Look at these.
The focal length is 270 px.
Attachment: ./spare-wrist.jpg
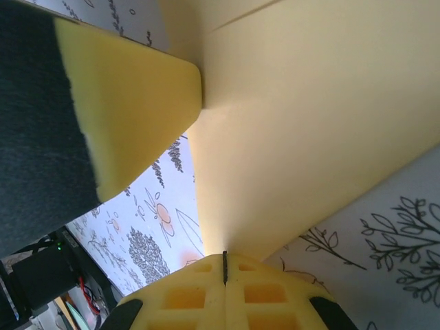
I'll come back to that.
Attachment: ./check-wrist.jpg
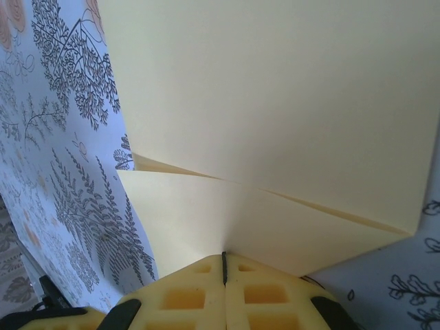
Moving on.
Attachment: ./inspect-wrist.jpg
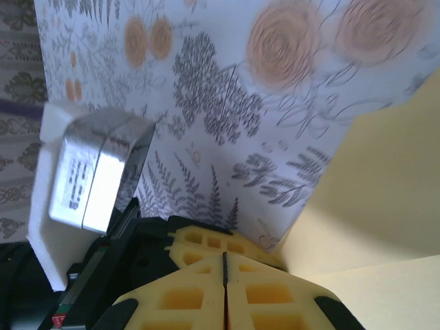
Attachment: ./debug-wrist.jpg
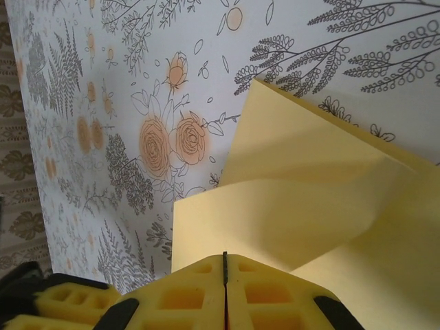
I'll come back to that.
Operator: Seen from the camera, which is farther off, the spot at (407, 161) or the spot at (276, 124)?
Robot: the spot at (276, 124)
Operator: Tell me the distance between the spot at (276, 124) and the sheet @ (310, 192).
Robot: 3.0 cm
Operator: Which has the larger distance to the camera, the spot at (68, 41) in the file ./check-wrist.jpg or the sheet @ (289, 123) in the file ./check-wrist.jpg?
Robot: the spot at (68, 41) in the file ./check-wrist.jpg
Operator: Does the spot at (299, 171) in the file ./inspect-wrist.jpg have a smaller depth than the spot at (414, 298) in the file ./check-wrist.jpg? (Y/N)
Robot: N
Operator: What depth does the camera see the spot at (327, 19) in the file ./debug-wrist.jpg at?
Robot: 8.7 cm
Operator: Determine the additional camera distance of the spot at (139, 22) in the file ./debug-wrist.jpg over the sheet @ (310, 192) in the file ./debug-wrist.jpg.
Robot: 8.2 cm
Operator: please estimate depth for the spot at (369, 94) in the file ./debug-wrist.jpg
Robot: 8.1 cm
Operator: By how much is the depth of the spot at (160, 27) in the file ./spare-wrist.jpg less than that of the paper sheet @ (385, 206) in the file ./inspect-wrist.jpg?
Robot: 2.1 cm
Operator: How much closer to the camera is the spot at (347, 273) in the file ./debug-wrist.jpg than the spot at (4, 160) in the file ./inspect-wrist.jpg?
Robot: 42.8 cm
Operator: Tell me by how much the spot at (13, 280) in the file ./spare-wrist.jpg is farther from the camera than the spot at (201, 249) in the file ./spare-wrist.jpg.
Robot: 18.4 cm
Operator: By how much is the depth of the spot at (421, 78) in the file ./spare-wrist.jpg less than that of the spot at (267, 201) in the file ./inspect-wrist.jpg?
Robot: 10.5 cm
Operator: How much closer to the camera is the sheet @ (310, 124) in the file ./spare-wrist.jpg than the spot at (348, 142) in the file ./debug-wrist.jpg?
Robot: 2.4 cm
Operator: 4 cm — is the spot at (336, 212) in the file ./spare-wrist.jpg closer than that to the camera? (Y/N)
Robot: N
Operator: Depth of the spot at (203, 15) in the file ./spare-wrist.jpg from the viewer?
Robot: 6.9 cm
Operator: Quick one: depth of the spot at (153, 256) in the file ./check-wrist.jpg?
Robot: 13.3 cm
